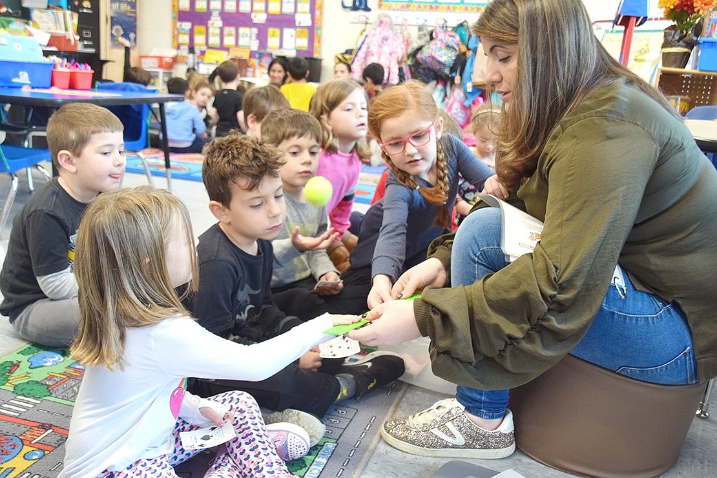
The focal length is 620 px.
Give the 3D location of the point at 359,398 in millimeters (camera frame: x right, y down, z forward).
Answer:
(2, 389, 1521)

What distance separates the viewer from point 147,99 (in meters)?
3.09

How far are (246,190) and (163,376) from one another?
0.58 meters

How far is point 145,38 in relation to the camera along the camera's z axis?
7.45m

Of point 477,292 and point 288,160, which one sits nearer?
point 477,292

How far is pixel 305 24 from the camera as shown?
671 cm

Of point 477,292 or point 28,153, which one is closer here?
point 477,292

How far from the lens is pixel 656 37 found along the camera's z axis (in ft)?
13.0

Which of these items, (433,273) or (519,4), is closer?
(519,4)

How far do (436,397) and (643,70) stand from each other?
129 inches

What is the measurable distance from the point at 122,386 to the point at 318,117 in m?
1.73

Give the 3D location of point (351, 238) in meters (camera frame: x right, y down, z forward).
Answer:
(-0.03, 0.00, 2.44)

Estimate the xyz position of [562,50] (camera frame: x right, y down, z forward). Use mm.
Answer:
(342, -317, 1049)

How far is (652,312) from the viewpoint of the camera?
3.55ft

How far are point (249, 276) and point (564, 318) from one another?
0.80 metres

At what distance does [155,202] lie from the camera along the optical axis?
105 cm

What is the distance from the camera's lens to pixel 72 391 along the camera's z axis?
1.46 m

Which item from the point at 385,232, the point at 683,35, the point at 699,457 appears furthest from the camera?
the point at 683,35

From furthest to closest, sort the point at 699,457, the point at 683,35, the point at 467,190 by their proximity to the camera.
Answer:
the point at 683,35
the point at 467,190
the point at 699,457

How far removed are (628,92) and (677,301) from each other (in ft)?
1.24

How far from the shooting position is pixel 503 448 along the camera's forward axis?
4.24ft

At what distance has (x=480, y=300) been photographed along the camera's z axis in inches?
39.2

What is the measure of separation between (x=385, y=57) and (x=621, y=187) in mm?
5423
